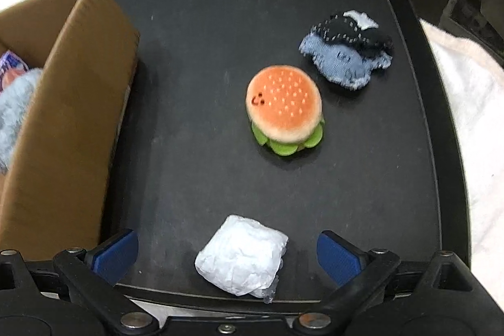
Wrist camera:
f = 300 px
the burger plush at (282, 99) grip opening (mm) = 47
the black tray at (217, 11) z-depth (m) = 0.265
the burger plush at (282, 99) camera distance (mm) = 184
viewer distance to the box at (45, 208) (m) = 0.142
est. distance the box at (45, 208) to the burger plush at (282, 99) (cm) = 15.3
